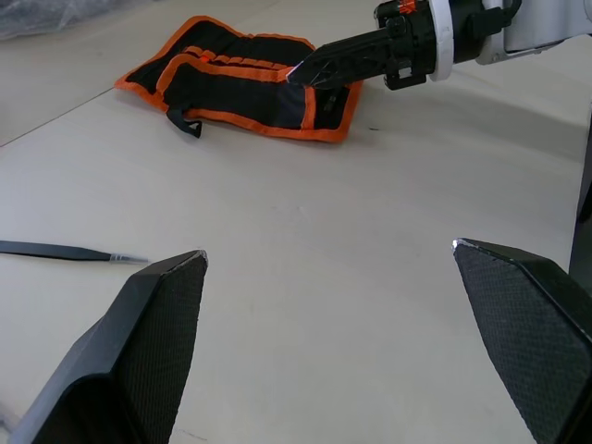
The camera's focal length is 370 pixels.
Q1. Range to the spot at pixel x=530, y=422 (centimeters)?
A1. Maybe 7.0 centimeters.

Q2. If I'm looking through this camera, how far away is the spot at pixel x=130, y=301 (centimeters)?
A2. That's 6.9 centimeters.

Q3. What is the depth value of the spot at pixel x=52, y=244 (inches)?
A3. Somewhere near 8.5 inches.

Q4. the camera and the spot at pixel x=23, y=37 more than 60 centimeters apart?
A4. no

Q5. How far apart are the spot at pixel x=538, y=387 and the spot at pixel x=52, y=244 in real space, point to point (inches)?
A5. 9.5 inches

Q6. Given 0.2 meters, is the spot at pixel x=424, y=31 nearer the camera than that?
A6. no

